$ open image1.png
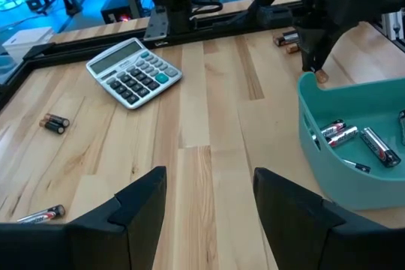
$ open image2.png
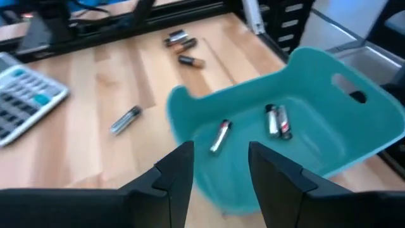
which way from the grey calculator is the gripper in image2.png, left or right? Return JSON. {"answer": "right"}
